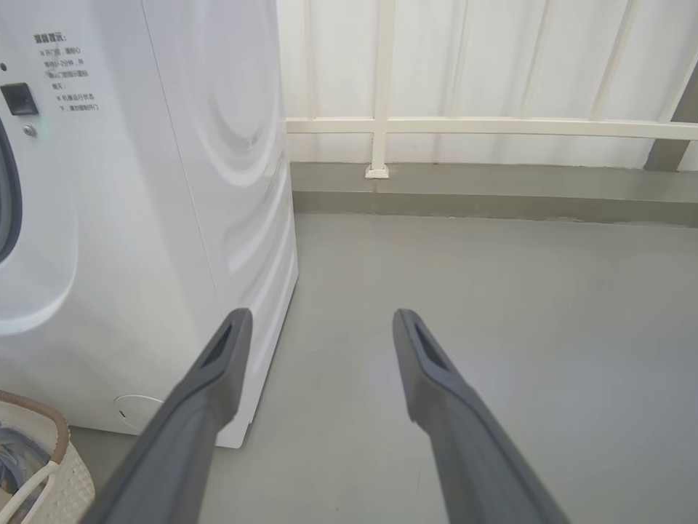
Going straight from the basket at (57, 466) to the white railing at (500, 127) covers 1.120 m.
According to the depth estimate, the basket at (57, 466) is 0.324 m from the camera.
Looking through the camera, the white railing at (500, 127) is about 1.004 m away.
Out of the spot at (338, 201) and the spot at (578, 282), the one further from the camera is the spot at (338, 201).
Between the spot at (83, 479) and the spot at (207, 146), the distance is 0.399 m.
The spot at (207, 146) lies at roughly 0.321 m from the camera.
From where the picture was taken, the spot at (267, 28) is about 0.467 m away.
